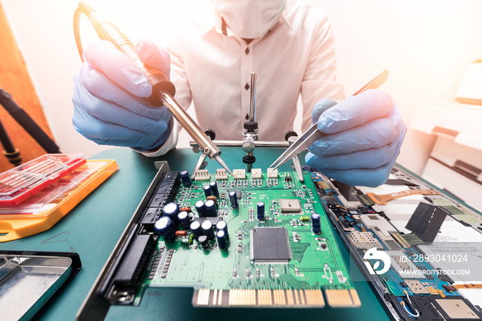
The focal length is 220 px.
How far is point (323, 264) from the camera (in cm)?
12.6
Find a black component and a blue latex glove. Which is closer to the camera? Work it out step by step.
Black component: at (133, 265), depth ≈ 11.8 cm
Blue latex glove: at (119, 97), depth ≈ 18.2 cm
Depths: 11.8 < 18.2
Closer to the camera: black component
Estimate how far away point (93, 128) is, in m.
0.194
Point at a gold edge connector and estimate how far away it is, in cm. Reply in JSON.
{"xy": [342, 298], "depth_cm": 11.2}
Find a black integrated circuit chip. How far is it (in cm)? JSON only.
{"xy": [270, 245], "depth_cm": 13.4}
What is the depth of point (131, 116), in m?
0.192
